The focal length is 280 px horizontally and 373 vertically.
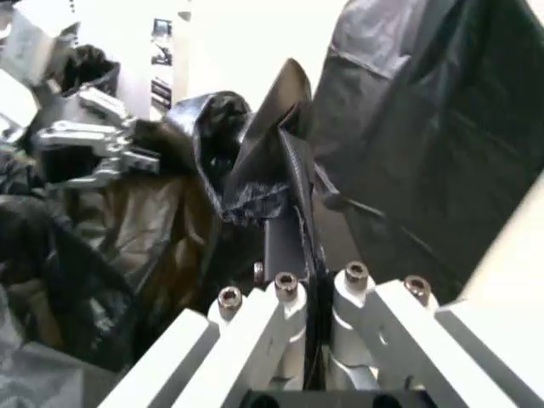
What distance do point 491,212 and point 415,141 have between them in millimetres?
99

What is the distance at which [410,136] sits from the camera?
1.057ft

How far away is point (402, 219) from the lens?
0.352 metres

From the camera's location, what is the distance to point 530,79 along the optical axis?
0.257m

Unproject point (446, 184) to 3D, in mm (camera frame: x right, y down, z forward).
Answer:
(205, -18, 316)

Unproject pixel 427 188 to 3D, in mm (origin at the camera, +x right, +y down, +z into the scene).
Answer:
(189, -15, 328)

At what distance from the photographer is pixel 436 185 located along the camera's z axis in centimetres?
32.2

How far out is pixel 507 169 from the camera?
282mm

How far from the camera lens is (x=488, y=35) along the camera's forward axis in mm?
270

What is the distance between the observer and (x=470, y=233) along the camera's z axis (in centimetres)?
31.6

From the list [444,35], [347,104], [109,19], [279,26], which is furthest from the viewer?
[109,19]

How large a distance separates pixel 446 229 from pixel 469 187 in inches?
1.79

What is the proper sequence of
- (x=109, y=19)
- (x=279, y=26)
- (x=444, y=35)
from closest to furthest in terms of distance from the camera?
(x=444, y=35)
(x=279, y=26)
(x=109, y=19)

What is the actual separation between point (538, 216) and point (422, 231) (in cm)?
11.0

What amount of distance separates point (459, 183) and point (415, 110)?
0.079 metres

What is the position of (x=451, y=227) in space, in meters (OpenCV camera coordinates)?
(0.217, 0.020, 0.325)

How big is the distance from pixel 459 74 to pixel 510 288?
0.652 feet

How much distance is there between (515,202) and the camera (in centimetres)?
28.7

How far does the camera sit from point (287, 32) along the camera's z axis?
49.9 cm

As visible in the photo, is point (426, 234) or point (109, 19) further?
point (109, 19)

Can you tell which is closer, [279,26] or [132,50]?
[279,26]

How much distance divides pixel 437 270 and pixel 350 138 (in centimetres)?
16.6

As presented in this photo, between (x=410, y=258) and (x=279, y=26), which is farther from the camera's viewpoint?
(x=279, y=26)
